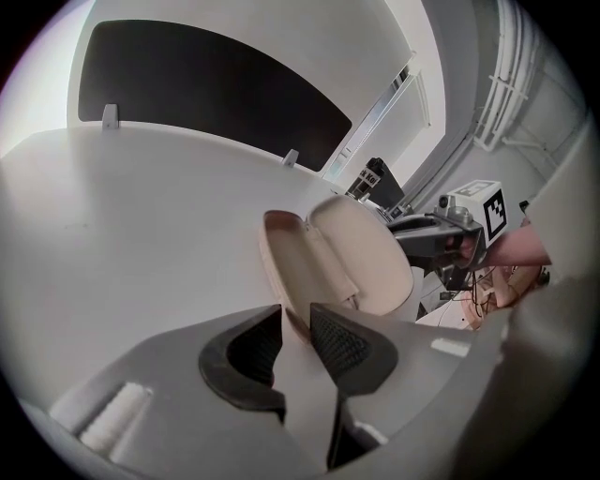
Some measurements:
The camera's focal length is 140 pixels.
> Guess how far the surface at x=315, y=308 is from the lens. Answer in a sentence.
The distance between the lens and the surface at x=315, y=308 is 0.098 m.
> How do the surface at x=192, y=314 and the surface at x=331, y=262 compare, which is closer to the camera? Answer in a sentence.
Between the surface at x=331, y=262 and the surface at x=192, y=314, the nearer to the camera turns out to be the surface at x=192, y=314.
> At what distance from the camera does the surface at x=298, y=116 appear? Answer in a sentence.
The camera sees the surface at x=298, y=116 at a depth of 0.346 m.
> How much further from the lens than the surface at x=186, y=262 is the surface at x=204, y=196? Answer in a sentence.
The camera's distance to the surface at x=204, y=196 is greater than its distance to the surface at x=186, y=262 by 0.063 m.
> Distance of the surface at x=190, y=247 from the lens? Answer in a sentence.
Along the camera's viewing axis, the surface at x=190, y=247 is 0.112 m out.
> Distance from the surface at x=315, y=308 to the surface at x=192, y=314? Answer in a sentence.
A straight line from the surface at x=192, y=314 to the surface at x=315, y=308 would be 0.091 m long.
